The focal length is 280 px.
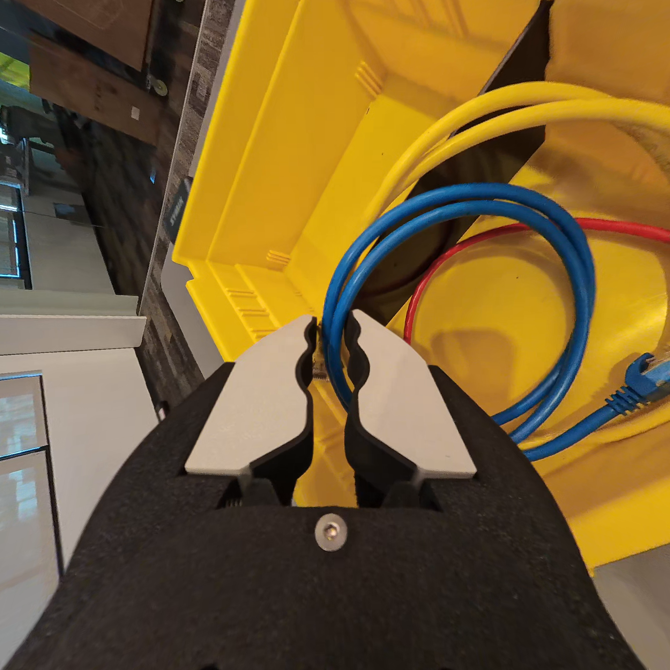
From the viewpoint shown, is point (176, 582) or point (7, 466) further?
point (7, 466)

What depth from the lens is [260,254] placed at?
0.877ft

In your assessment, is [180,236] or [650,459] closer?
[650,459]

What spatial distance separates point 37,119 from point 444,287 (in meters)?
6.12

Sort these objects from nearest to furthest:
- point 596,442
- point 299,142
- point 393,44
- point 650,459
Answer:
point 650,459
point 596,442
point 393,44
point 299,142

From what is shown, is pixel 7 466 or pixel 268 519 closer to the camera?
pixel 268 519

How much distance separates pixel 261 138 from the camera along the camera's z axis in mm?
199

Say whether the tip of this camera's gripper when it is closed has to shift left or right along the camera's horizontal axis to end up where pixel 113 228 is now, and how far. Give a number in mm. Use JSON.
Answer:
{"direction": "left", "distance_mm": 2785}

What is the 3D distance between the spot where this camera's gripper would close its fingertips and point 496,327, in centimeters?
10.1

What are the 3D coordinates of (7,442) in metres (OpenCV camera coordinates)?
(-2.316, 0.762, 1.990)

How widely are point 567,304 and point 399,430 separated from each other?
135 mm

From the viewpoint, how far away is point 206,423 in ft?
0.24

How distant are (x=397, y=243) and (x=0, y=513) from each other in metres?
2.88

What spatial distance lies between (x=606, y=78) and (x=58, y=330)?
3415 millimetres

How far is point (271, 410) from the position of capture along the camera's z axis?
77mm

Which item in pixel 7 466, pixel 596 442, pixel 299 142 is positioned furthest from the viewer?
pixel 7 466

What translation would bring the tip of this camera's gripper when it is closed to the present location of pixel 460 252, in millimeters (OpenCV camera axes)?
(82, -44, 36)

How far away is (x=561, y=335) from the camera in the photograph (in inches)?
5.87

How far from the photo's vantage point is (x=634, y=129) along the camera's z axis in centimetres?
10.2

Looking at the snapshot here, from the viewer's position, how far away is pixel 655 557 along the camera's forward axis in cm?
13.1

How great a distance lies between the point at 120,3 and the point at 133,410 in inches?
115.38

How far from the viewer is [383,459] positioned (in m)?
0.07

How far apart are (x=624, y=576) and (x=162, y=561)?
0.21m

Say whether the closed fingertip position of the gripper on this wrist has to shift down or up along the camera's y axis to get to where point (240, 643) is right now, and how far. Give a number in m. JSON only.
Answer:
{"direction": "down", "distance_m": 0.050}

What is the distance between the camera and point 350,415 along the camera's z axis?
0.08 meters

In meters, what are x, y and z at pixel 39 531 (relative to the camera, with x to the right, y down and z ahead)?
(-1.843, 1.230, 1.756)

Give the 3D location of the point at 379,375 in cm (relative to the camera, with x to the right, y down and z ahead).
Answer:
(1.4, 1.3, 9.0)
